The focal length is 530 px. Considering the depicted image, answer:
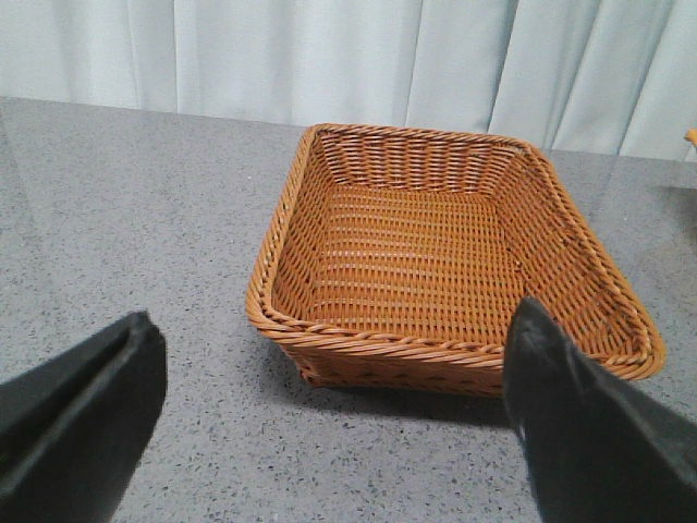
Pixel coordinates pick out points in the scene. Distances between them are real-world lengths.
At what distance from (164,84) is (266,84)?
13.7 centimetres

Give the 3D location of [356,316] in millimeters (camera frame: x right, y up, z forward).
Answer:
(5, -58, 389)

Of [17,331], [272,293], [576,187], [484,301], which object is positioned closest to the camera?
[272,293]

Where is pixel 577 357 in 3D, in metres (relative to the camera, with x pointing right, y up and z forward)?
(0.036, -0.019, 0.085)

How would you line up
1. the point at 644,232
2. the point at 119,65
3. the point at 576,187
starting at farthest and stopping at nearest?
1. the point at 119,65
2. the point at 576,187
3. the point at 644,232

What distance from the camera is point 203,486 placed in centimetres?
27.8

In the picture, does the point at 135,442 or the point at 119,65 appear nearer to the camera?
the point at 135,442

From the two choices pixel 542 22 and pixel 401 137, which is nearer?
pixel 401 137

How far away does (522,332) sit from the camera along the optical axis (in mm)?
100

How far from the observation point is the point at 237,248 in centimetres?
46.9

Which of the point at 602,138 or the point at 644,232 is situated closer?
the point at 644,232

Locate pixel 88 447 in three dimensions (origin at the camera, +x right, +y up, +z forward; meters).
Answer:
(-0.037, -0.030, 0.076)

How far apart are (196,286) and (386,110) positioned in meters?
0.418

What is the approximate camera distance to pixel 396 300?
1.344 feet

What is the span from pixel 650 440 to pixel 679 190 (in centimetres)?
70.3

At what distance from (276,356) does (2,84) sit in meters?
0.635

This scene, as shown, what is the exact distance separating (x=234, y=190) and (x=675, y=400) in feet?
1.403

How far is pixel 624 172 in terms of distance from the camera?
2.286 ft

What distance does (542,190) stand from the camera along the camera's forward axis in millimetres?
482

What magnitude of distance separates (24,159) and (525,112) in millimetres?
610

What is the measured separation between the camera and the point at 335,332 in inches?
11.27

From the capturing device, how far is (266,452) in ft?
0.975

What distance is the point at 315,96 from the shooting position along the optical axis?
2.405 ft
